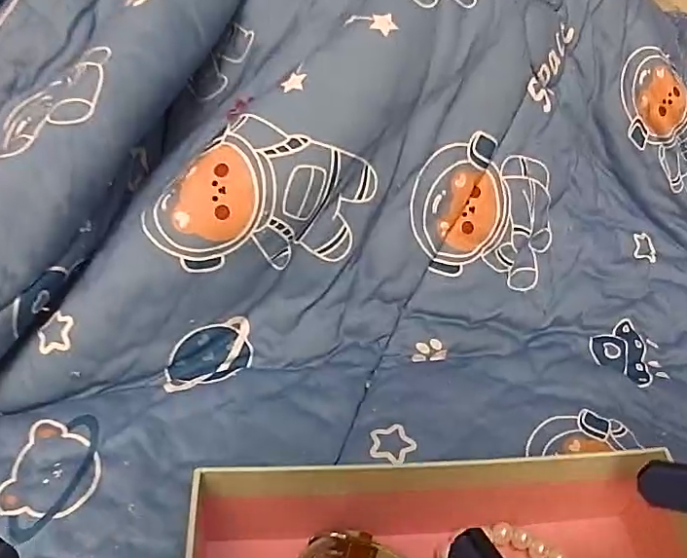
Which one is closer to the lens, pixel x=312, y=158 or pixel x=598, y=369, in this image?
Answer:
Pixel x=312, y=158.
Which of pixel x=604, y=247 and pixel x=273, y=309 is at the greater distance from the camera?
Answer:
Pixel x=604, y=247.
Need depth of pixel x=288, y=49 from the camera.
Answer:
30.6cm.
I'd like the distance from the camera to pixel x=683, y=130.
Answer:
38.8cm.
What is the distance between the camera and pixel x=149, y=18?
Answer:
29.0cm.
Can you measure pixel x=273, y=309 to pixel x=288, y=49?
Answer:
14.1cm.
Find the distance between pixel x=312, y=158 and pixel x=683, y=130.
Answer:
29.7cm.
